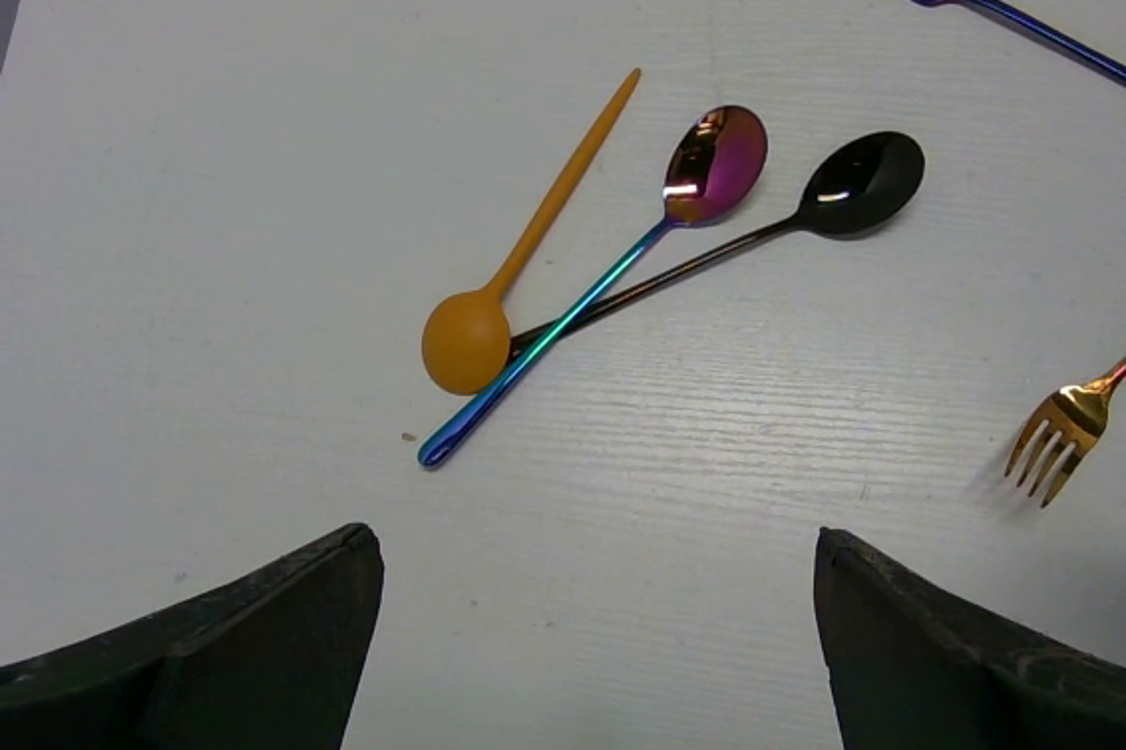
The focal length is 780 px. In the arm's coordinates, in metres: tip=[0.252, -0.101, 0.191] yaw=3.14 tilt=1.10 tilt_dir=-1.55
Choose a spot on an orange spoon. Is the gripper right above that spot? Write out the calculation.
Orange spoon: at (466, 339)
Spot straight below the gripper: (632, 588)
Offset right in the image ≈ -0.071 m
Offset up in the image ≈ 0.107 m
Image right, in the arm's axes = (cos(yaw), sin(yaw)) = (cos(3.14), sin(3.14)) = (-1.000, 0.002)
Image up, in the arm's axes = (-sin(yaw), cos(yaw)) = (-0.002, -1.000)
Move = offset right × image right + offset up × image up = -0.071 × (-1.000, 0.002) + 0.107 × (-0.002, -1.000) = (0.071, -0.107) m
Target = tip + move = (0.252, -0.101) + (0.071, -0.107) = (0.323, -0.208) m
Distance to move = √(0.071² + (-0.107)²) = 0.128 m
Lined up (within 0.02 m)? 0.128 ≥ 0.02, so no
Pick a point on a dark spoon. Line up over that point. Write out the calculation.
Dark spoon: at (872, 176)
Spot straight below the gripper: (632, 588)
Offset right in the image ≈ 0.104 m
Offset up in the image ≈ 0.169 m
Image right, in the arm's axes = (cos(yaw), sin(yaw)) = (cos(3.14), sin(3.14)) = (-1.000, 0.002)
Image up, in the arm's axes = (-sin(yaw), cos(yaw)) = (-0.002, -1.000)
Move = offset right × image right + offset up × image up = 0.104 × (-1.000, 0.002) + 0.169 × (-0.002, -1.000) = (-0.104, -0.169) m
Target = tip + move = (0.252, -0.101) + (-0.104, -0.169) = (0.148, -0.270) m
Distance to move = √((-0.104)² + (-0.169)²) = 0.198 m
Lined up to begin with (within 0.02 m)? 0.198 ≥ 0.02, so no
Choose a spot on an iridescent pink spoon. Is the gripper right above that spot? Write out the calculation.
Iridescent pink spoon: at (719, 162)
Spot straight below the gripper: (632, 588)
Offset right in the image ≈ 0.040 m
Offset up in the image ≈ 0.178 m
Image right, in the arm's axes = (cos(yaw), sin(yaw)) = (cos(3.14), sin(3.14)) = (-1.000, 0.002)
Image up, in the arm's axes = (-sin(yaw), cos(yaw)) = (-0.002, -1.000)
Move = offset right × image right + offset up × image up = 0.040 × (-1.000, 0.002) + 0.178 × (-0.002, -1.000) = (-0.040, -0.178) m
Target = tip + move = (0.252, -0.101) + (-0.040, -0.178) = (0.212, -0.279) m
Distance to move = √((-0.040)² + (-0.178)²) = 0.182 m
Lined up (within 0.02 m)? 0.182 ≥ 0.02, so no
